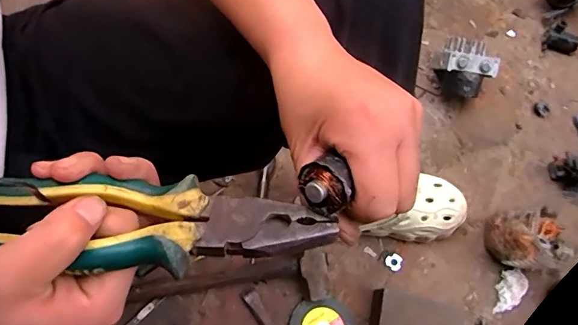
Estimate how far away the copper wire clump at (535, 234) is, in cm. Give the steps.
Edges: (485, 248), (574, 248)
True size: about 13.8 cm
Apparent size = 574 - 485 = 89 px
Focal length: about 440 px
Distance from the camera = focal length * true size / apparent size = 440 * 13.8 / 89 = 68.2 cm
